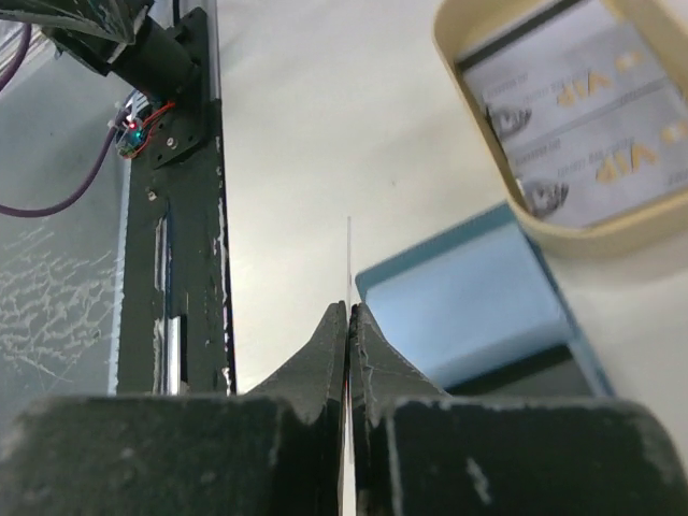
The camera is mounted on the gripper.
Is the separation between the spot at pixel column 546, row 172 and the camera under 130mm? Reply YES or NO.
NO.
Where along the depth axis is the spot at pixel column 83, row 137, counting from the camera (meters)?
0.563m.
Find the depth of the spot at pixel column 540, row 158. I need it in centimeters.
24.9cm.
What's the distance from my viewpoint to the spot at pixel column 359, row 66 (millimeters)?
364mm.
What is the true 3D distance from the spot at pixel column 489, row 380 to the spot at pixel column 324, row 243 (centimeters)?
14.5cm.
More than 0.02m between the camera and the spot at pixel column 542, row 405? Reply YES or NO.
YES.
